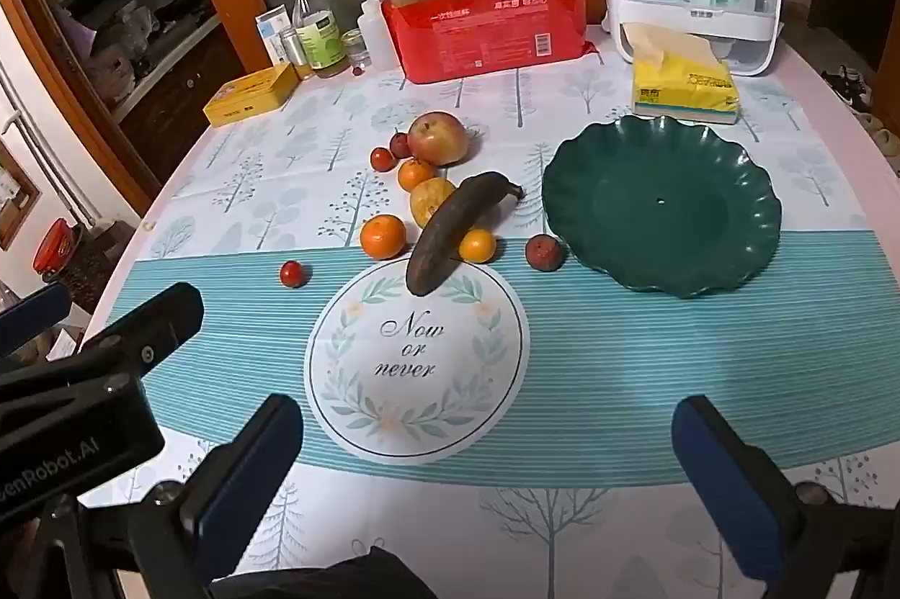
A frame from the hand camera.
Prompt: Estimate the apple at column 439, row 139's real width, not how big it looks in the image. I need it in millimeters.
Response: 67 millimeters.

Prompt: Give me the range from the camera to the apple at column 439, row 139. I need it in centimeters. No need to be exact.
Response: 47 centimeters.

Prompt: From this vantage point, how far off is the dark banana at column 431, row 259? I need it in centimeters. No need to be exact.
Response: 39 centimeters.

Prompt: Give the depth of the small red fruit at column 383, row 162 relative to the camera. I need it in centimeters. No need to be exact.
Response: 51 centimeters.

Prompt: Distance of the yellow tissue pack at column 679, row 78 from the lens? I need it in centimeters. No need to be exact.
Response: 46 centimeters.

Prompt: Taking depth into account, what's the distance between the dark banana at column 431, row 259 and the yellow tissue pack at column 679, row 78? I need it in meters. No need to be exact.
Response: 0.37 meters.

